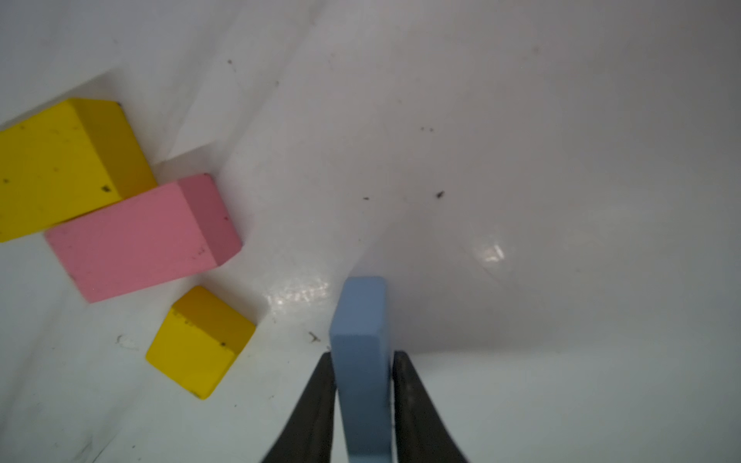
If the arm must stay on the far side of the light blue oblong block near (359,330) from the yellow block near (204,333), which side of the light blue oblong block near (359,330) should it be on, left or right?
A: left
B: right
B
Suppose wrapping paper unrolled sideways across the frame reached the yellow block near (204,333) first and the light blue oblong block near (359,330) second. Which edge, left or right, did it start at?
A: right
B: left
B
